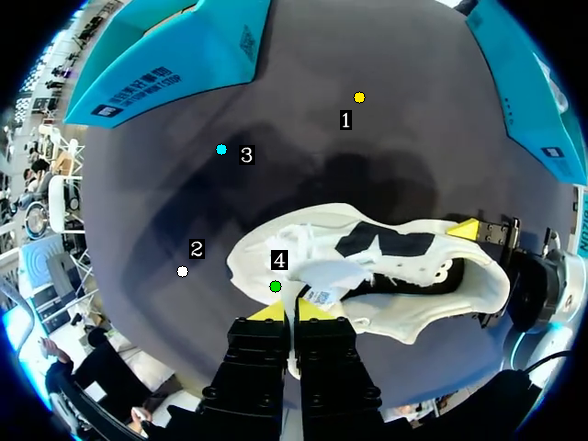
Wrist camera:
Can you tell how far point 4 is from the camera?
17.9cm.
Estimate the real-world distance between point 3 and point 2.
19.6cm.
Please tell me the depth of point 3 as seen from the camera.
22.0cm.
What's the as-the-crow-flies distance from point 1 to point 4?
22.9cm.
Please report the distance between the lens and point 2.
27.0cm.
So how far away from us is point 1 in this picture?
18.1cm.
